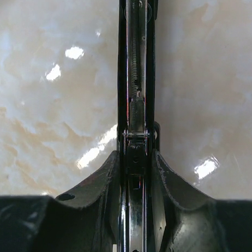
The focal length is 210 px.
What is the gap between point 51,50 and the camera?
0.566 ft

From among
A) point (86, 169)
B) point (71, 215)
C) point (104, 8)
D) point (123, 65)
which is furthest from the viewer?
point (86, 169)

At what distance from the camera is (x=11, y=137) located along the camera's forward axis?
0.19 metres

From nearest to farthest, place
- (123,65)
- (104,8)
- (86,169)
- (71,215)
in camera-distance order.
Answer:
1. (71,215)
2. (123,65)
3. (104,8)
4. (86,169)

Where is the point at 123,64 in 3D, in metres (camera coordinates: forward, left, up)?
(0.136, 0.001, 0.039)

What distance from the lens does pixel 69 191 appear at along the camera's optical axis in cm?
8.0

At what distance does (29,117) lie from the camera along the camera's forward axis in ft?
0.61

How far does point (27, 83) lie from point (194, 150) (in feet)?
0.48

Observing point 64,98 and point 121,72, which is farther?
point 64,98

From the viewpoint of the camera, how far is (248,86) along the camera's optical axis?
0.469 ft

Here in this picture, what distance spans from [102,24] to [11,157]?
13.8cm

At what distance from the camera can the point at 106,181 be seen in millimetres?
91

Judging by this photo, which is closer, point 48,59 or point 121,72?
point 121,72

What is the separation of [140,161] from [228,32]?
107 mm

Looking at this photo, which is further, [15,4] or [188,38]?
[15,4]

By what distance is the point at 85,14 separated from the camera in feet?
0.53

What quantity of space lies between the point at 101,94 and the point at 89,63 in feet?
0.09

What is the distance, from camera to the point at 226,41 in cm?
14.2

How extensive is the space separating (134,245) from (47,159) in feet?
0.33

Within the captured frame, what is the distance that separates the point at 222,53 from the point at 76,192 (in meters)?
0.13

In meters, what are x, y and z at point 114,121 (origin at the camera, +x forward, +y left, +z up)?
(0.169, 0.009, 0.004)

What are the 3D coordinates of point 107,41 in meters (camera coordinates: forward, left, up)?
(0.161, 0.013, 0.064)

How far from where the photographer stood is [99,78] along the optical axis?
0.548ft
